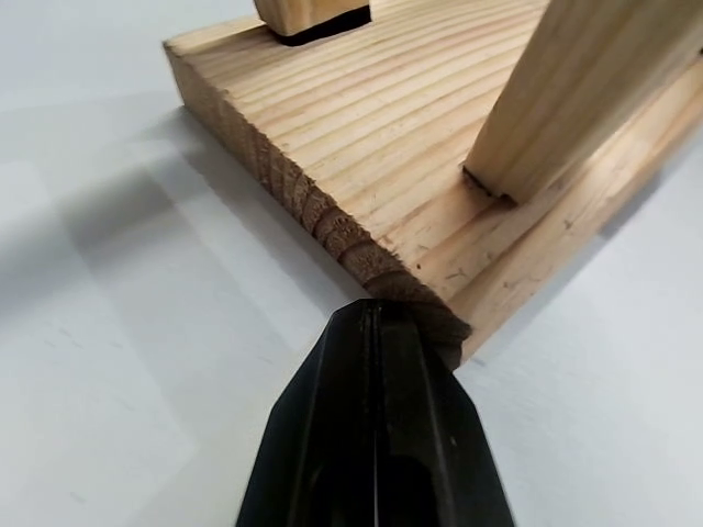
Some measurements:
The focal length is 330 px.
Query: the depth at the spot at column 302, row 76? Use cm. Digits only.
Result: 12.0
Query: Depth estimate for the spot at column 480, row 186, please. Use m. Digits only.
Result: 0.097
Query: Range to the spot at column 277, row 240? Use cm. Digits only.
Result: 11.4
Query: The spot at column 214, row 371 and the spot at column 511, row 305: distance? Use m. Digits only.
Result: 0.081
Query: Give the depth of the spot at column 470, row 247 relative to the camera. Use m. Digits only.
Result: 0.085
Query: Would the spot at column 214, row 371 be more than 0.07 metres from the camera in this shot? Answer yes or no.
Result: Yes
